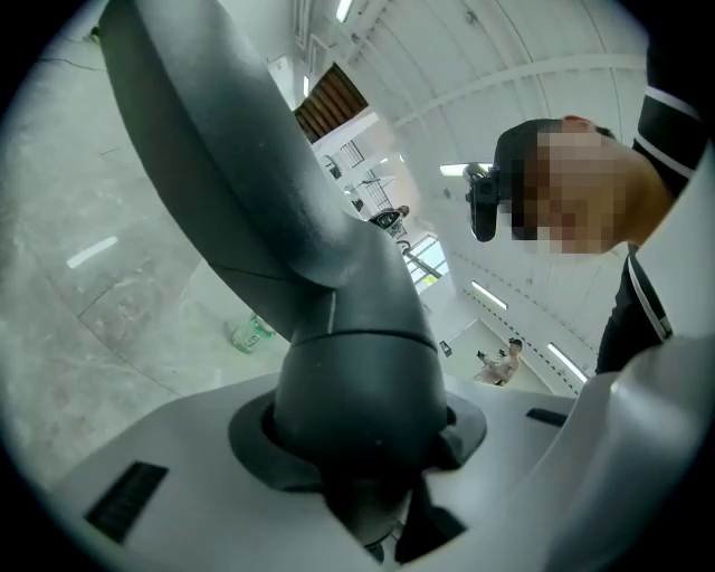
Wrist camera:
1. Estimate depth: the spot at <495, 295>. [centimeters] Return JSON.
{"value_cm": 355.8}
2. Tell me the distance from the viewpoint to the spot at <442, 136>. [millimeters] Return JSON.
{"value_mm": 2240}
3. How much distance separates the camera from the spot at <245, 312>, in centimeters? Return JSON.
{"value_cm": 51.8}
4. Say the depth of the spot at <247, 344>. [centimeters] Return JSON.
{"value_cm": 47.3}
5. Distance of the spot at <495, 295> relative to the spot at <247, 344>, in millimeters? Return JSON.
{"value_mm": 4918}
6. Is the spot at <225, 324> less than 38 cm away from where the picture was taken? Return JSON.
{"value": false}
